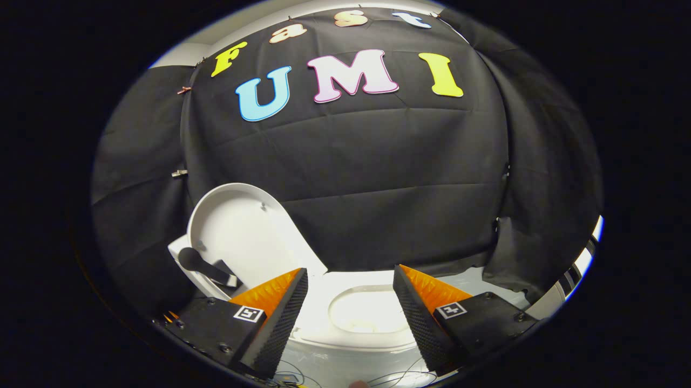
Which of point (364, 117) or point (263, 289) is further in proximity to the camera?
point (364, 117)

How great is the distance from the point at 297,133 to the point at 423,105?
56.0cm

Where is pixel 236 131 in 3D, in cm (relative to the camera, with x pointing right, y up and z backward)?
(-58.3, 41.4, -70.8)

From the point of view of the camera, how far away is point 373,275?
496 millimetres

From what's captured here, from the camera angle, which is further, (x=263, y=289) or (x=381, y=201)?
(x=381, y=201)

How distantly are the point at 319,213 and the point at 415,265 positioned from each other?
0.610 metres

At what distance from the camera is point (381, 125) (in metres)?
0.654

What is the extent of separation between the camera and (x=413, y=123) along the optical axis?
2.079 feet

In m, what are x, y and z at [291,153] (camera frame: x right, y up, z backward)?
(-0.259, 0.241, -0.729)

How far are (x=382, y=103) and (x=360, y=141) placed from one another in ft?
0.715

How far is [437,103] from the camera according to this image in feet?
1.901

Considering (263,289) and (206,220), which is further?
(206,220)

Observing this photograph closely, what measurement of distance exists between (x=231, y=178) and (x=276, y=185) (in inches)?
11.65

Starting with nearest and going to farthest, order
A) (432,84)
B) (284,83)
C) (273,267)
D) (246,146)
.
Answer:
(273,267) < (432,84) < (284,83) < (246,146)

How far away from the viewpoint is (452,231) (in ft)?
2.560

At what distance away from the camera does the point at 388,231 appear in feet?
2.667

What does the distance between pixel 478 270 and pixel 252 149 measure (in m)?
1.465

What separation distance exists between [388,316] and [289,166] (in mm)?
779

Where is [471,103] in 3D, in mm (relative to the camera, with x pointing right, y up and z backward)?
(555, 513, -542)

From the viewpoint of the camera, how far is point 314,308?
1.398 feet

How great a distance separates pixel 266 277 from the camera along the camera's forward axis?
40.6 cm

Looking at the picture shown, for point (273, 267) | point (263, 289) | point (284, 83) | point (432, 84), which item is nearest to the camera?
point (263, 289)

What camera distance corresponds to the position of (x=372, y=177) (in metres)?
0.736
